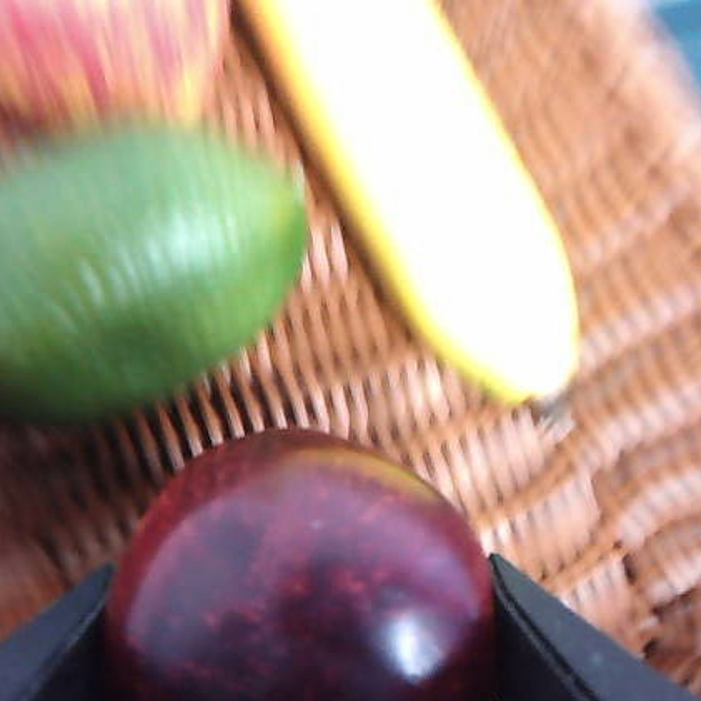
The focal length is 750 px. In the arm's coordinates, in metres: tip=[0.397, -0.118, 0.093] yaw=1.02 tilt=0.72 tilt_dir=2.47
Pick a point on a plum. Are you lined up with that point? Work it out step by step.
Plum: at (300, 616)
Spot straight below the gripper: (310, 582)
Error right in the image ≈ -0.005 m
Error up in the image ≈ -0.008 m
Image right, in the arm's axes = (cos(yaw), sin(yaw)) = (cos(1.02), sin(1.02)) = (0.523, 0.852)
Image up, in the arm's axes = (-sin(yaw), cos(yaw)) = (-0.852, 0.523)
Move = error right × image right + error up × image up = -0.005 × (0.523, 0.852) + (-0.008) × (-0.852, 0.523) = (0.004, -0.008) m
New position = tip + move = (0.397, -0.118) + (0.004, -0.008) = (0.401, -0.126) m
Distance to move = √(0.004² + (-0.008)²) = 0.009 m
Lined up (within 0.02 m)? 0.009 < 0.02, so yes
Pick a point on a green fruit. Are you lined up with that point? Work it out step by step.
Green fruit: at (109, 267)
Spot straight below the gripper: (310, 582)
Error right in the image ≈ -0.036 m
Error up in the image ≈ 0.057 m
Image right, in the arm's axes = (cos(yaw), sin(yaw)) = (cos(1.02), sin(1.02)) = (0.523, 0.852)
Image up, in the arm's axes = (-sin(yaw), cos(yaw)) = (-0.852, 0.523)
Move = error right × image right + error up × image up = -0.036 × (0.523, 0.852) + 0.057 × (-0.852, 0.523) = (-0.067, -0.001) m
New position = tip + move = (0.397, -0.118) + (-0.067, -0.001) = (0.330, -0.119) m
Distance to move = √((-0.067)² + (-0.001)²) = 0.067 m
Lined up (within 0.02 m)? 0.067 ≥ 0.02, so no
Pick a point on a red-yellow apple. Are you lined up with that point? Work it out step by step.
Red-yellow apple: at (75, 50)
Spot straight below the gripper: (310, 582)
Error right in the image ≈ -0.046 m
Error up in the image ≈ 0.104 m
Image right, in the arm's axes = (cos(yaw), sin(yaw)) = (cos(1.02), sin(1.02)) = (0.523, 0.852)
Image up, in the arm's axes = (-sin(yaw), cos(yaw)) = (-0.852, 0.523)
Move = error right × image right + error up × image up = -0.046 × (0.523, 0.852) + 0.104 × (-0.852, 0.523) = (-0.113, 0.015) m
New position = tip + move = (0.397, -0.118) + (-0.113, 0.015) = (0.284, -0.103) m
Distance to move = √((-0.113)² + 0.015²) = 0.114 m
Lined up (within 0.02 m)? 0.114 ≥ 0.02, so no
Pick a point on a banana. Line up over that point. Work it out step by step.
Banana: at (425, 200)
Spot straight below the gripper: (310, 582)
Error right in the image ≈ 0.029 m
Error up in the image ≈ 0.085 m
Image right, in the arm's axes = (cos(yaw), sin(yaw)) = (cos(1.02), sin(1.02)) = (0.523, 0.852)
Image up, in the arm's axes = (-sin(yaw), cos(yaw)) = (-0.852, 0.523)
Move = error right × image right + error up × image up = 0.029 × (0.523, 0.852) + 0.085 × (-0.852, 0.523) = (-0.057, 0.069) m
New position = tip + move = (0.397, -0.118) + (-0.057, 0.069) = (0.340, -0.049) m
Distance to move = √((-0.057)² + 0.069²) = 0.089 m
Already lined up (within 0.02 m)? 0.089 ≥ 0.02, so no
